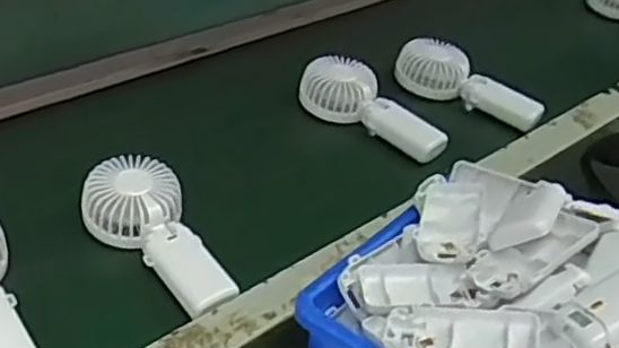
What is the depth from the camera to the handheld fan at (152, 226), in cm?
63.2
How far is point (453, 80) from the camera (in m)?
0.863
